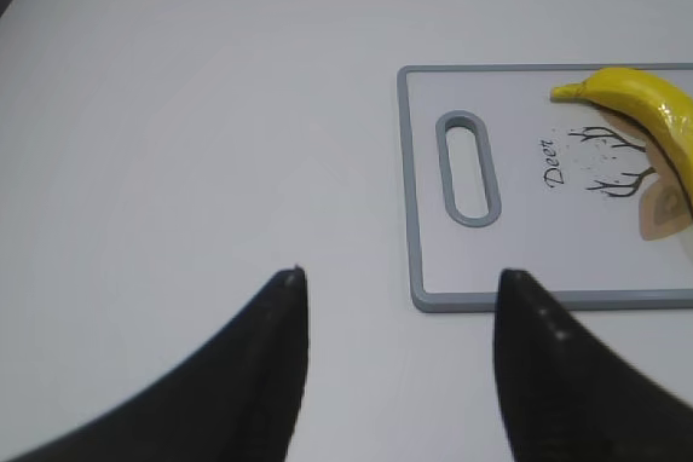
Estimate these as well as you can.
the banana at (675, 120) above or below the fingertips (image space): above
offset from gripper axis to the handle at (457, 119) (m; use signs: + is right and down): 0.052, 0.069
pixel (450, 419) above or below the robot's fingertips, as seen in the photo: below
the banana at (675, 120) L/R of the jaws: right
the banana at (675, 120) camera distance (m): 0.441
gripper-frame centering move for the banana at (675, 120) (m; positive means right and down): 0.207, 0.057
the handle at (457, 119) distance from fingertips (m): 0.375
